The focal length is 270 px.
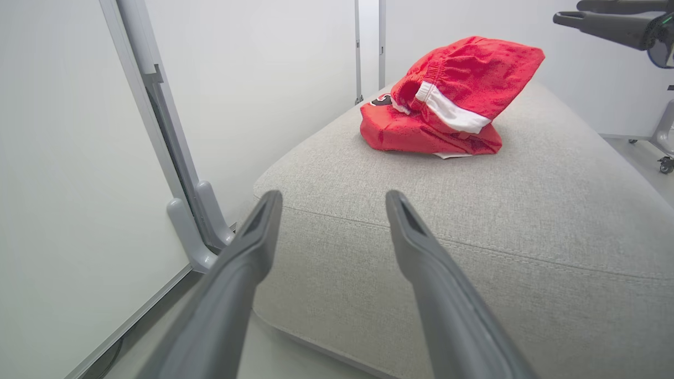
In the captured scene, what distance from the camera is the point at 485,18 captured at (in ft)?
3.46

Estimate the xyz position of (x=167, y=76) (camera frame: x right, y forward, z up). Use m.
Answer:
(-0.331, 0.512, 0.222)

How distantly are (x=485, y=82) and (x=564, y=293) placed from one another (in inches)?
9.40

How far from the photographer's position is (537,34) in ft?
3.26

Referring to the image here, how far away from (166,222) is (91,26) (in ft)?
1.20

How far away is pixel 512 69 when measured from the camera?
0.31m

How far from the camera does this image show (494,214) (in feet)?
0.88

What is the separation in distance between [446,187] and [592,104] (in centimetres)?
119.5

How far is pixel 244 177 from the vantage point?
75.9cm

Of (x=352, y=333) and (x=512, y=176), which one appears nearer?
(x=512, y=176)

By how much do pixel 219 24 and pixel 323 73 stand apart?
0.54m

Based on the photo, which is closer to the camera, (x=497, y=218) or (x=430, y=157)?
(x=497, y=218)

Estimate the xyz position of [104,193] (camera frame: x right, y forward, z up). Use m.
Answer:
(-0.392, 0.446, -0.007)

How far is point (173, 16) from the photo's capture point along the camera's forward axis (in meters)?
0.50

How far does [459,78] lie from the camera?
1.045ft

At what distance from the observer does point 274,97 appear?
81.5cm

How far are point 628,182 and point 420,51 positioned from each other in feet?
3.82

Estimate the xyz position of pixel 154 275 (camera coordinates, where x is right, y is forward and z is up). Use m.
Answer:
(-0.374, 0.551, -0.177)

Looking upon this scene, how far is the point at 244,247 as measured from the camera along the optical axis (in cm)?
7.9

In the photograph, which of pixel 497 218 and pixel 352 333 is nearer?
pixel 497 218

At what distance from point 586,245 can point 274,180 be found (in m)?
0.36

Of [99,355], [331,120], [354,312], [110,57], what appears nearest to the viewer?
[354,312]

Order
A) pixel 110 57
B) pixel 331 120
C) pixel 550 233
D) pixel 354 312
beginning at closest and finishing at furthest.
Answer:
1. pixel 550 233
2. pixel 354 312
3. pixel 110 57
4. pixel 331 120
